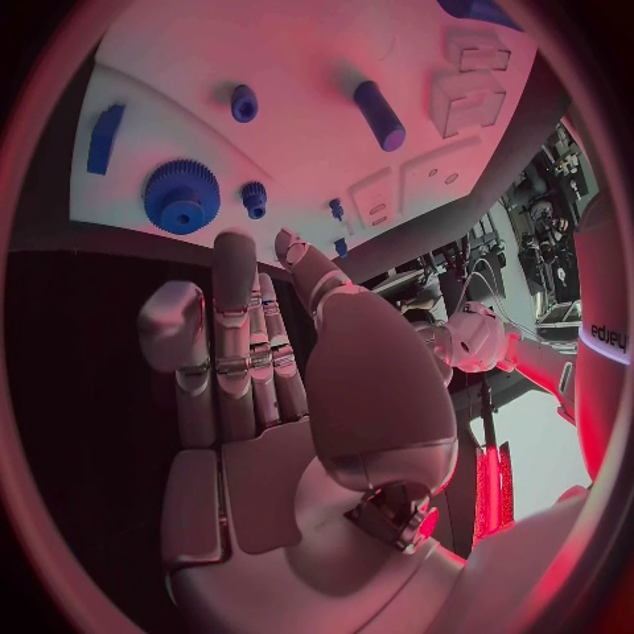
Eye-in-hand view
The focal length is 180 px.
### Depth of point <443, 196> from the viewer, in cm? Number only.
22.0

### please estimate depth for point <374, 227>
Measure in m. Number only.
0.268

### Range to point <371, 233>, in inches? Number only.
11.8

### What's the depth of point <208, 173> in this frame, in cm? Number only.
9.9

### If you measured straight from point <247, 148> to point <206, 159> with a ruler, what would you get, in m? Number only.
0.030

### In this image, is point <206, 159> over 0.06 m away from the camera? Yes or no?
Yes.

